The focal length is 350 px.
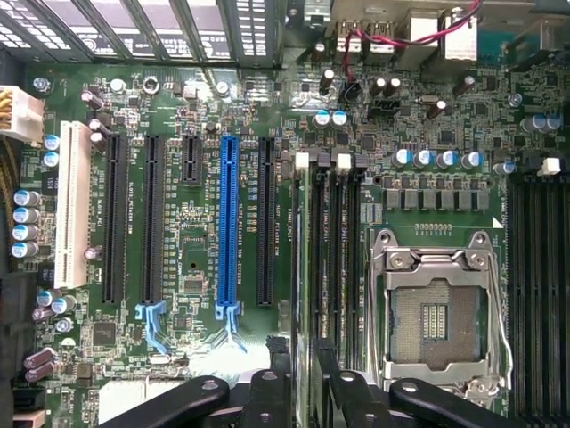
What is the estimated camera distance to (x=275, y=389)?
0.09 meters

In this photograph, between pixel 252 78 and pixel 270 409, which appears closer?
pixel 270 409

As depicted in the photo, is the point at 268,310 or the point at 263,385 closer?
the point at 263,385

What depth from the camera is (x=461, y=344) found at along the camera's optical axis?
195 millimetres

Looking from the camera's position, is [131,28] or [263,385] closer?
[263,385]

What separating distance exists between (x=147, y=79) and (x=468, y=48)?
0.562 feet

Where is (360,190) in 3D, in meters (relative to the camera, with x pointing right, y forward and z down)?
(0.042, 0.193, -0.015)

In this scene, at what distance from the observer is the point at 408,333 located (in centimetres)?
19.4

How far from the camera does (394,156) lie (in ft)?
0.64

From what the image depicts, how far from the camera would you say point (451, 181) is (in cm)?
20.1

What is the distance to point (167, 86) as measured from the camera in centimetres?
19.7

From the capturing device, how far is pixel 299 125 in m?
0.20

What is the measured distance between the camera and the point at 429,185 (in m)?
0.20

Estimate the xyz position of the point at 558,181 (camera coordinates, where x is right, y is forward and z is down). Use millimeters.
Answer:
(153, 193, -20)

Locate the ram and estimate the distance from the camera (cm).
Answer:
[304, 268], 19.4 cm

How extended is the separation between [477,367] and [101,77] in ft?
0.87

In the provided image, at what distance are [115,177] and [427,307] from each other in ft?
0.60

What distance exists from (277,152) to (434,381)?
0.503 ft
